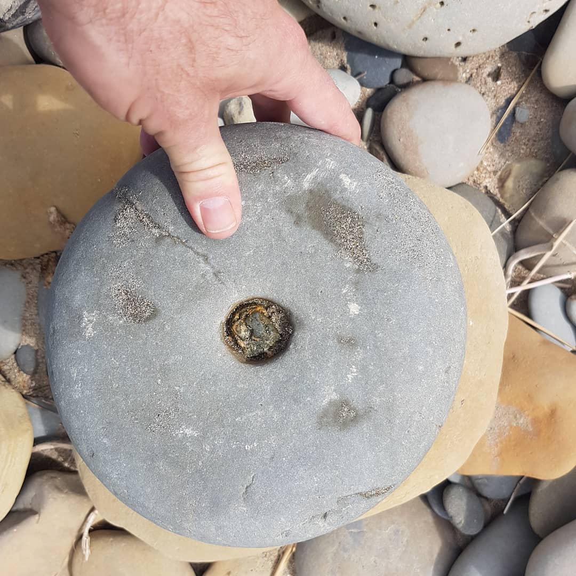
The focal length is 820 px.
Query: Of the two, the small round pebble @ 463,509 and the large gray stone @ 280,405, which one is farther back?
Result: The small round pebble.
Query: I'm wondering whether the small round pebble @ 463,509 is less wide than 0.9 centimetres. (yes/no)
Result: No.
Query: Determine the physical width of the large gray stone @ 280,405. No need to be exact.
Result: 17 centimetres.
